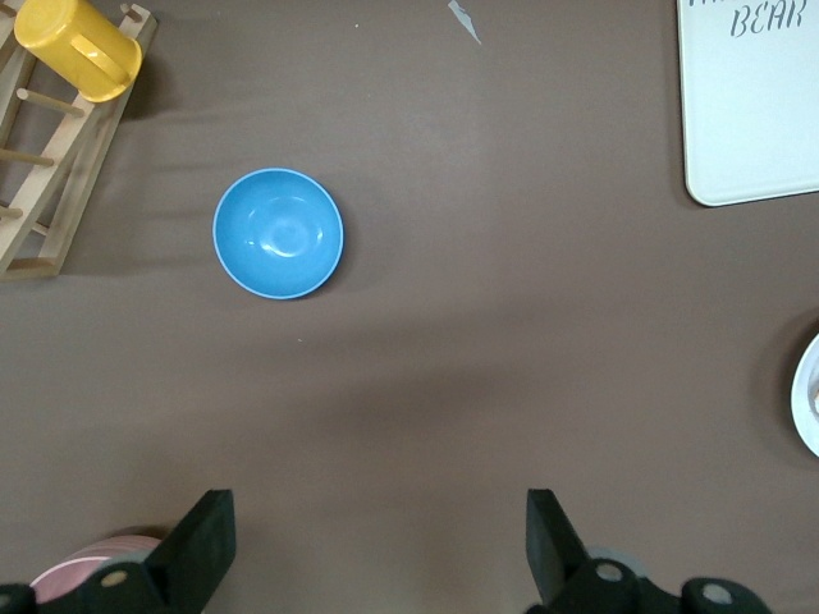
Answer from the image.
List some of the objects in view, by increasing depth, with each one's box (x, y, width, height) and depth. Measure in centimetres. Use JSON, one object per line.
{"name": "yellow mug", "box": [14, 0, 128, 102], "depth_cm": 42.0}
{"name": "wooden mug rack", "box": [0, 0, 157, 281], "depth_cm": 49.9}
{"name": "white tray", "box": [678, 0, 141, 206], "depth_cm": 54.8}
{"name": "blue bowl", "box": [212, 169, 131, 130], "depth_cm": 55.4}
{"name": "pink cup", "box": [31, 535, 129, 69], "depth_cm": 56.3}

